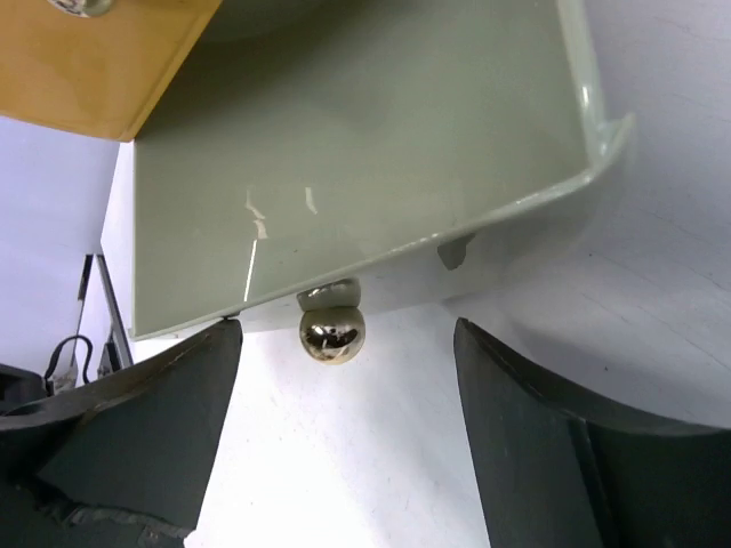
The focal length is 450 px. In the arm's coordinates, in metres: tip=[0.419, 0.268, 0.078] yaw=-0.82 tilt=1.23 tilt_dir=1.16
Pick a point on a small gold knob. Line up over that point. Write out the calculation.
Small gold knob: at (331, 331)
Going straight down, the gripper lands at: (346, 330)
Gap right in the image ≈ -0.003 m
Gap up in the image ≈ 0.000 m
Image right, in the arm's axes = (cos(yaw), sin(yaw)) = (cos(-0.82), sin(-0.82)) = (0.682, -0.731)
Image up, in the arm's axes = (-sin(yaw), cos(yaw)) = (0.731, 0.682)
Move = gap right × image right + gap up × image up = -0.003 × (0.682, -0.731) + 0.000 × (0.731, 0.682) = (-0.002, 0.002) m
Goal = tip + move = (0.419, 0.268) + (-0.002, 0.002) = (0.417, 0.270) m
Distance to move = √((-0.002)² + 0.002²) = 0.003 m
Already lined up (within 0.02 m)? 0.003 < 0.02, so yes
